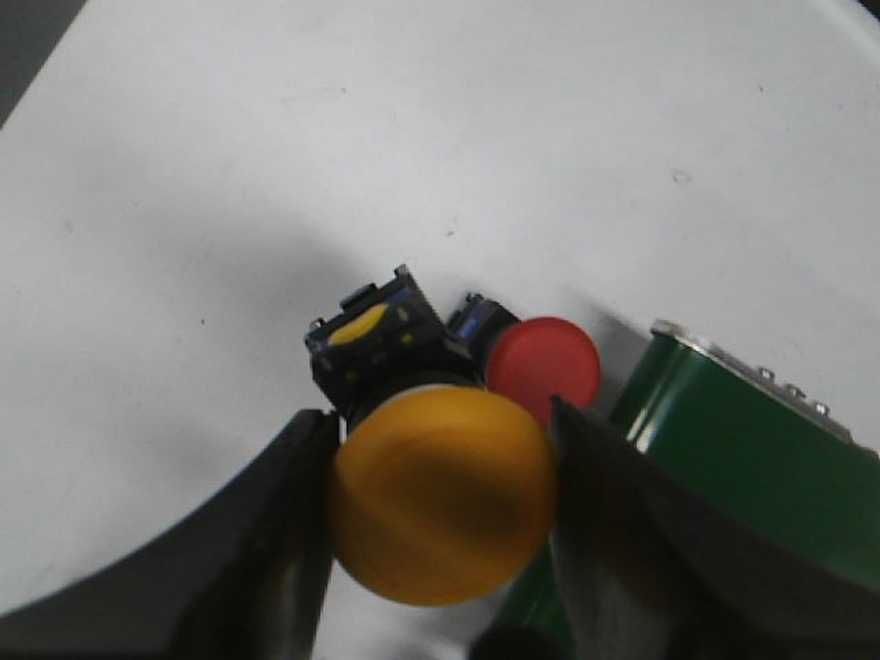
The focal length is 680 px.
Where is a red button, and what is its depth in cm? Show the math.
Location: (545, 358)
Opposite edges: (502, 337), (594, 397)
Span in pixels = √((594 − 502)² + (397 − 337)²) = 110 px
Physical span ≈ 3.7 cm
Depth = focal length × physical span / span in pixels = 680 × 3.7 / 110 = 22.9 cm
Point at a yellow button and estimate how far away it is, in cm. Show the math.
Location: (442, 484)
Opposite edges: (327, 495), (556, 495)
Span in pixels = 556 − 327 = 229 px
Physical span ≈ 3.5 cm
Depth = focal length × physical span / span in pixels = 680 × 3.5 / 229 = 10.4 cm
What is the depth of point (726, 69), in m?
0.303
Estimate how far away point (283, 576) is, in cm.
7.7
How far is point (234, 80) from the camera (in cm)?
25.5
